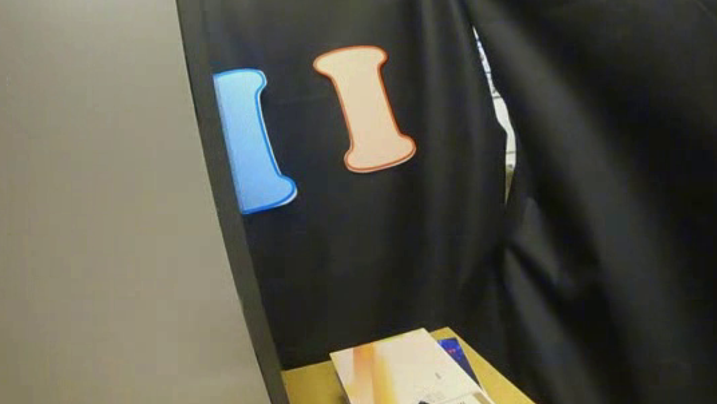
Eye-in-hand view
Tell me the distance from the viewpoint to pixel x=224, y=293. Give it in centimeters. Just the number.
30.2
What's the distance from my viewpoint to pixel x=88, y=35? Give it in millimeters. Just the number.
229
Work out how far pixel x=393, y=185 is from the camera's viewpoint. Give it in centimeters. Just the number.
91.5
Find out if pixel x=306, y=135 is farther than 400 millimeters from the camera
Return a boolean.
true
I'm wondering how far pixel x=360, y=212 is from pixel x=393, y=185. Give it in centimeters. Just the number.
10.1
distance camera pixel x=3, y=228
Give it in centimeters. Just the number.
22.0
